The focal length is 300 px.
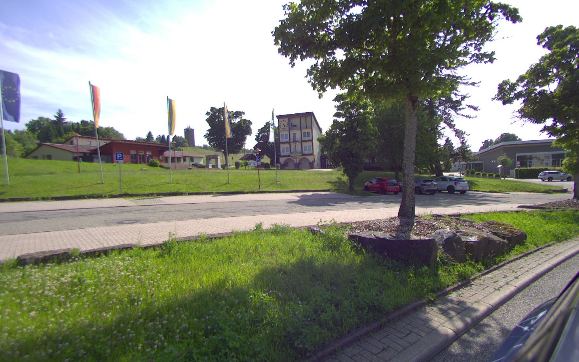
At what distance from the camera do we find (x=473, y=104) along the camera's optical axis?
42.5 m

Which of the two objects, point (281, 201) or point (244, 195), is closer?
point (281, 201)

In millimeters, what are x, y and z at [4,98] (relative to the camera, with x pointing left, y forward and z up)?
(17866, 19032, 4838)

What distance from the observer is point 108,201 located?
17.6 metres

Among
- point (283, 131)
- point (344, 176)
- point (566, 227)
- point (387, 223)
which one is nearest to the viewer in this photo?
point (387, 223)

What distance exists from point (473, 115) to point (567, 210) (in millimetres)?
30720

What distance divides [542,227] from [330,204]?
1051cm

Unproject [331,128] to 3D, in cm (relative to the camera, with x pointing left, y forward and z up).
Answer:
(-443, 2865, 446)

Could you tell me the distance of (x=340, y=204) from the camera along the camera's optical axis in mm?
17179

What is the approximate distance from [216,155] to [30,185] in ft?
172

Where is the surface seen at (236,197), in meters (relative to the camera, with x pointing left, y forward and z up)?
(3.41, 20.86, -1.32)

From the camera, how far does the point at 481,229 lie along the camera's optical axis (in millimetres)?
5812

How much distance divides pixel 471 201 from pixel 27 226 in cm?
2380

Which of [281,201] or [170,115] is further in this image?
[170,115]

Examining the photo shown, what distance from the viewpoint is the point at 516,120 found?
51.9 ft

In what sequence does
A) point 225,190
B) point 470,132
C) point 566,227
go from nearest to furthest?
point 566,227 < point 225,190 < point 470,132

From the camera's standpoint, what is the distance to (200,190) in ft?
76.9

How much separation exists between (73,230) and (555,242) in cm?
1240

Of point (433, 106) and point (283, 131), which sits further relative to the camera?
point (283, 131)

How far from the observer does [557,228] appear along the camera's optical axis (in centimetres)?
798

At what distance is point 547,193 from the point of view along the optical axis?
2885cm

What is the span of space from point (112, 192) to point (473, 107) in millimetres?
45638

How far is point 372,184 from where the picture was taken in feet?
91.2
